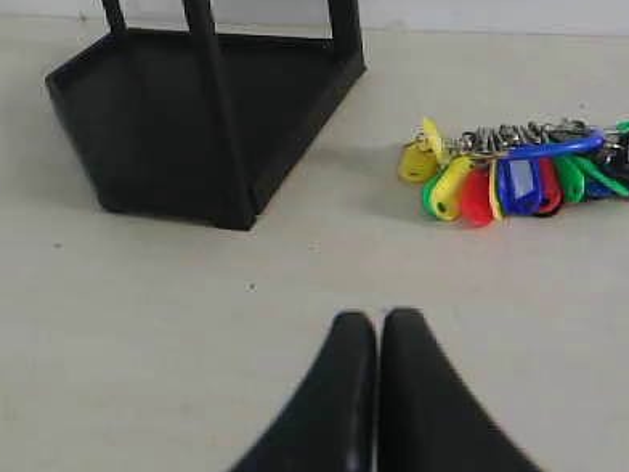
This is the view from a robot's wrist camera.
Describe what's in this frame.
A pale surface with a black open-framed holder at upper left, a bunch of colourful key tags on metal rings at right, and two dark gripper fingers at the bottom.
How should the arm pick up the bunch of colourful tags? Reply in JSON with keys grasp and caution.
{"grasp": "close the fingers around the middle of the bunch from above", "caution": "lift slowly, since the loose tags and rings can swing or snag"}
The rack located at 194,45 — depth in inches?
~16 inches
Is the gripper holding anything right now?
No, there's nothing between the fingers.
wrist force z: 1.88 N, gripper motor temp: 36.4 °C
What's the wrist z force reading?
1.88 N
